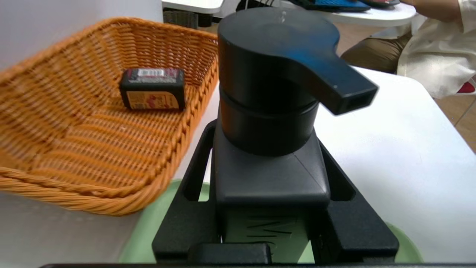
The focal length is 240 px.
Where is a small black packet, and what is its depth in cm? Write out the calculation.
Position in the image: (152, 89)
Opposite edges: (119, 89), (184, 89)
Size in pixels = 184 − 119 = 65 px
Physical size ≈ 7.9 cm
Distance = focal length × physical size / size in pixels = 240 × 7.9 / 65 = 29.2 cm
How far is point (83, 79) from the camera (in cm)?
30.5
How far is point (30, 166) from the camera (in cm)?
24.4
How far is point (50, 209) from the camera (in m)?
0.230
